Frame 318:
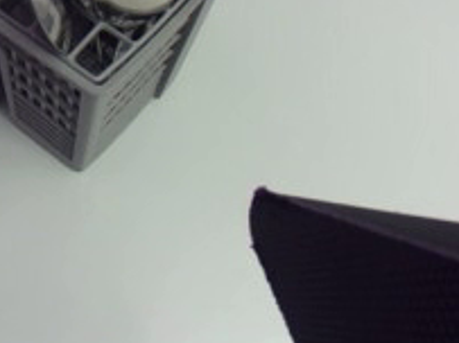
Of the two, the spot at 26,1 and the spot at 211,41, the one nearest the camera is the spot at 26,1.
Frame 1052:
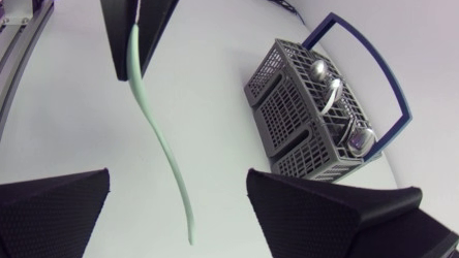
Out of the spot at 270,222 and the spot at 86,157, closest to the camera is the spot at 270,222.
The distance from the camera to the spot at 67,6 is 13.9 inches.
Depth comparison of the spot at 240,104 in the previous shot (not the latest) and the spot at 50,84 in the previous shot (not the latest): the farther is the spot at 240,104 in the previous shot (not the latest).
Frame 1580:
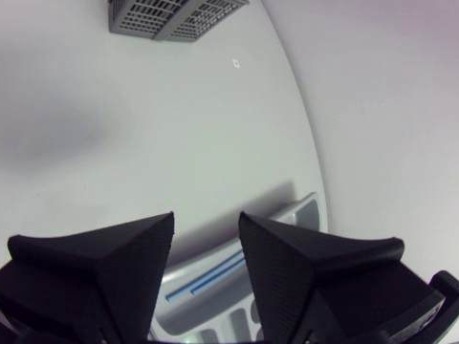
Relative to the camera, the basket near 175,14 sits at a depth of 8.0 inches.
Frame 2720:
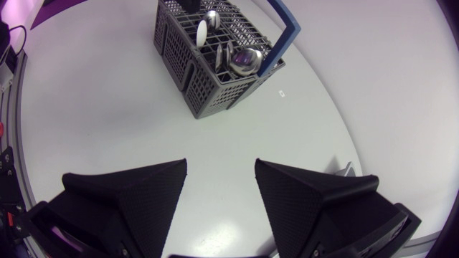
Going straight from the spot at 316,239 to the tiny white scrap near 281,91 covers 15.8 inches.
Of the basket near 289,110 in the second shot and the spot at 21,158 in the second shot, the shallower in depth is the spot at 21,158 in the second shot.
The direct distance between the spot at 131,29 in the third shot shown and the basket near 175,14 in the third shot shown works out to 2.4 inches.
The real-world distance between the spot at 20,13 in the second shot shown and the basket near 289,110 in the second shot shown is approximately 17.8 inches.
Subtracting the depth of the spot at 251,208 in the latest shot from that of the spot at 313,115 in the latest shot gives 6.5 inches.
